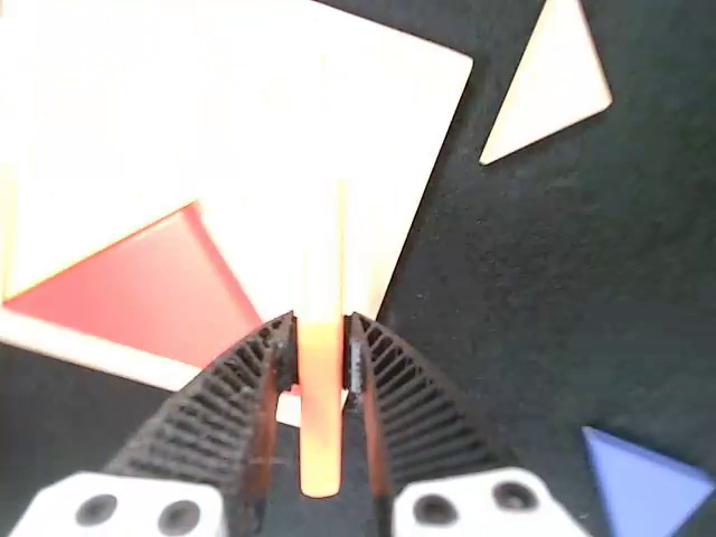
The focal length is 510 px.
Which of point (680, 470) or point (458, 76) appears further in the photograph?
point (680, 470)

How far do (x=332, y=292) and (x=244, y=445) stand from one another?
42 millimetres

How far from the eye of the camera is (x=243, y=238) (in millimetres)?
154

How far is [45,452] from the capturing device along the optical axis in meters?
0.184

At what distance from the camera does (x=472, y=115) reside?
0.471ft

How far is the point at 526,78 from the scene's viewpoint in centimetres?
13.7

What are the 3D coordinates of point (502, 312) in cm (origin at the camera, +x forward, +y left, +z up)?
(16.2, -4.8, -1.7)

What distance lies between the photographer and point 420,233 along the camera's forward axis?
15.5 centimetres

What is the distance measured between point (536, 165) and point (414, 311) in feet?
0.188

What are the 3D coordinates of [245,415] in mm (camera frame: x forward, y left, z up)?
(92, 19, -28)

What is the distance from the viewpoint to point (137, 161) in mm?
148

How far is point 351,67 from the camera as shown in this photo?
138mm

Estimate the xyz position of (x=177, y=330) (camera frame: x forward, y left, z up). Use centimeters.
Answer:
(16.3, 5.6, -2.2)

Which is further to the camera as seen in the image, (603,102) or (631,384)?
(631,384)

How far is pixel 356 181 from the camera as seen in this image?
0.484 ft

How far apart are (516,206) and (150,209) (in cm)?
10.9

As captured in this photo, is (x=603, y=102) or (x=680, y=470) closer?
(x=603, y=102)

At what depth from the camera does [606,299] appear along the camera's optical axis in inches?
6.30

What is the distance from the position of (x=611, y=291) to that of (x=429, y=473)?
0.108 metres

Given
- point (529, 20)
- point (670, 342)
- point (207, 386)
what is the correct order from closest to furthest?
1. point (207, 386)
2. point (529, 20)
3. point (670, 342)

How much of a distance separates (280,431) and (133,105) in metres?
0.115

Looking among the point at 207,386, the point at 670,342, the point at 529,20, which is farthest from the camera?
the point at 670,342

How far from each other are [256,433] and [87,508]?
1.07 inches
